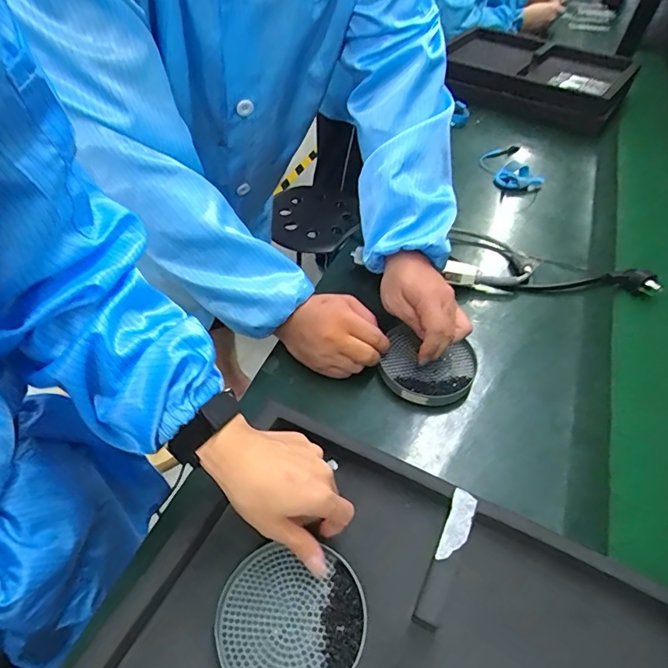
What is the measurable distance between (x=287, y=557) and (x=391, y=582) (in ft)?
0.297

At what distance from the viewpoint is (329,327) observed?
19.82 inches

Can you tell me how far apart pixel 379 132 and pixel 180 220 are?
260mm

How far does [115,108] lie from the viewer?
41.6cm

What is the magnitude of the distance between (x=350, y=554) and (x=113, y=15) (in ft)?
1.668

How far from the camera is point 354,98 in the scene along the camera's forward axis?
0.567 m

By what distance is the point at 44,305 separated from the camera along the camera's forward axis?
0.286m

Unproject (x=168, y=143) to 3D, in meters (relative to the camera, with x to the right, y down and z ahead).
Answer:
(-0.166, -0.191, 0.459)

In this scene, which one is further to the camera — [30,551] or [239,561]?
[239,561]

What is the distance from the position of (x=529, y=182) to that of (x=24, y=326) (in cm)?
81.4

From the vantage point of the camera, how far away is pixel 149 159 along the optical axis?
0.442 meters

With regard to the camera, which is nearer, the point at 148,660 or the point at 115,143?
the point at 148,660

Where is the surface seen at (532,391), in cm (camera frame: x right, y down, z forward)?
(22.8, 6.6, 52.7)

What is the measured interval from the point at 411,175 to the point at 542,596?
0.440 meters

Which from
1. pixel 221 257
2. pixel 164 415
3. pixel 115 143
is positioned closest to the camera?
pixel 164 415

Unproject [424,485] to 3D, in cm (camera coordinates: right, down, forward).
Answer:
(8.3, 14.0, 42.3)

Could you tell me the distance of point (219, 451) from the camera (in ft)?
1.081

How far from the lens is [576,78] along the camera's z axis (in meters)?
1.078

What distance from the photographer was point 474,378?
0.532 meters

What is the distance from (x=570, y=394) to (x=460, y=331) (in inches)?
5.74

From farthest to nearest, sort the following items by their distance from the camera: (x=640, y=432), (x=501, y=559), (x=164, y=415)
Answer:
(x=640, y=432), (x=501, y=559), (x=164, y=415)

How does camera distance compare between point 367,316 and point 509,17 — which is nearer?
point 367,316

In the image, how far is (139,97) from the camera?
0.427 metres
